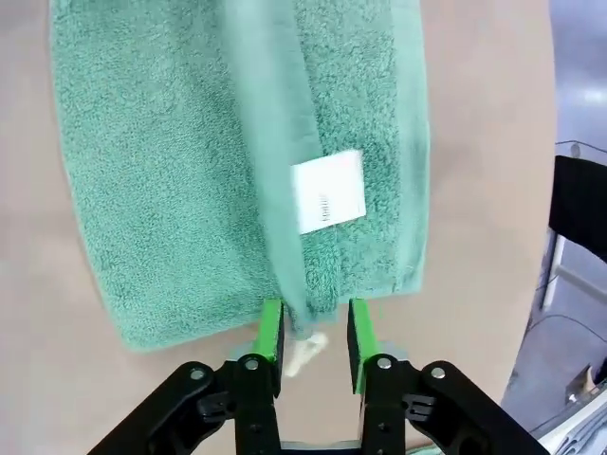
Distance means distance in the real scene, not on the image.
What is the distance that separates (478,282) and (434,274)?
0.040m

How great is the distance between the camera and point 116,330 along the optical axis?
0.556 ft

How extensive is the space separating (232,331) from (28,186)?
139 mm

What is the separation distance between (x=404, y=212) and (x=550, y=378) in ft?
8.546

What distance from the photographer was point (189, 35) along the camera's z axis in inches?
5.17

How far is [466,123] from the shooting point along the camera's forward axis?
17.2 cm

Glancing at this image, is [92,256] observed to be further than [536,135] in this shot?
No

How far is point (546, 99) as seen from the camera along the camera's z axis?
0.178m

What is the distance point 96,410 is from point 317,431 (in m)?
0.161

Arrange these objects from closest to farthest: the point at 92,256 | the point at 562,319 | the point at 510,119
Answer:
1. the point at 92,256
2. the point at 510,119
3. the point at 562,319

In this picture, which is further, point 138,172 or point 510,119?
point 510,119

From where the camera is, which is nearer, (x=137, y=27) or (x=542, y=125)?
(x=137, y=27)

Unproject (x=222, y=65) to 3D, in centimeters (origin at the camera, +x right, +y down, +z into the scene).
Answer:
(-3.7, -7.6, 13.8)

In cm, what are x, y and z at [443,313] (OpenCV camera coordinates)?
(9.2, 5.2, 21.2)

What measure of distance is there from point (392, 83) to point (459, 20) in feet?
0.203

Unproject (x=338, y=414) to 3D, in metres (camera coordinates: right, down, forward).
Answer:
(0.024, 0.129, 0.223)

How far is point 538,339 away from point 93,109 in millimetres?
2209

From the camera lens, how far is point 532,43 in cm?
16.4

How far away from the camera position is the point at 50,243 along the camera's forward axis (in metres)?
0.147

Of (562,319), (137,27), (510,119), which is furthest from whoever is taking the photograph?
(562,319)

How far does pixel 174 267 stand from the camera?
6.47 inches

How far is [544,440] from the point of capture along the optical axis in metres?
0.383

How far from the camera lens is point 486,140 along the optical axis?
17.8 cm
